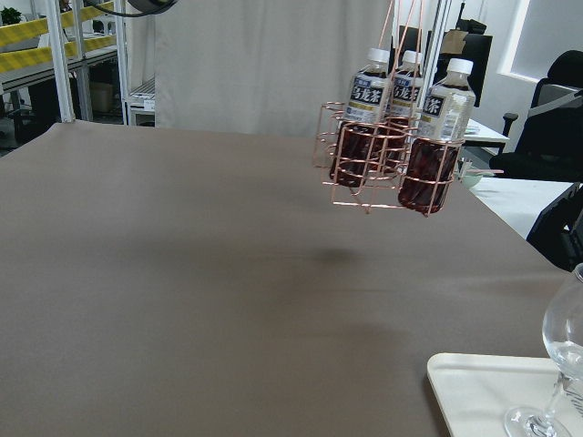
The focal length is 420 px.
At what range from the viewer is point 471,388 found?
0.500 m

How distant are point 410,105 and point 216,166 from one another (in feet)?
2.068

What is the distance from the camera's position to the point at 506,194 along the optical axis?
4.596ft

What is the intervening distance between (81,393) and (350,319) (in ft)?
1.128

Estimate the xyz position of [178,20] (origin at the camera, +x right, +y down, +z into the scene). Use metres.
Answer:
(-0.490, -0.842, 1.799)

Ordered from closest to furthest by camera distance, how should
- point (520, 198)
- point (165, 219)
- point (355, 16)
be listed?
point (165, 219), point (520, 198), point (355, 16)

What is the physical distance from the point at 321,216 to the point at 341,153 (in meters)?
0.302

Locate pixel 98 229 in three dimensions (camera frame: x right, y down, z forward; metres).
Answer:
(-0.350, 0.023, 0.761)

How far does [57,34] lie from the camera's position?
1.242 meters

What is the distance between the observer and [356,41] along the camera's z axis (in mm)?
1875

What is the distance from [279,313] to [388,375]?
0.169 meters

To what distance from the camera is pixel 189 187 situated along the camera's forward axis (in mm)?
975

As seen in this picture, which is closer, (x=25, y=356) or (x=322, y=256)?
(x=25, y=356)

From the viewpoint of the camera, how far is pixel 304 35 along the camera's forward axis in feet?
6.107

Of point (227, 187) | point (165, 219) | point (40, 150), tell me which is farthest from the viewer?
point (40, 150)

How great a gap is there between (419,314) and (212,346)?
30.2 cm

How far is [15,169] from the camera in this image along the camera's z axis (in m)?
0.982

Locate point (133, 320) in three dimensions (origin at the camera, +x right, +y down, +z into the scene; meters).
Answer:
(-0.210, 0.137, 0.555)

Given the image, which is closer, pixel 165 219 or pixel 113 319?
pixel 113 319

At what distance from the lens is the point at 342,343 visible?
552mm

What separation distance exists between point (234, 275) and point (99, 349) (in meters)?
0.226

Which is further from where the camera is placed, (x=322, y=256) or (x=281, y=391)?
(x=322, y=256)

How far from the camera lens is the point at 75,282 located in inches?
24.35
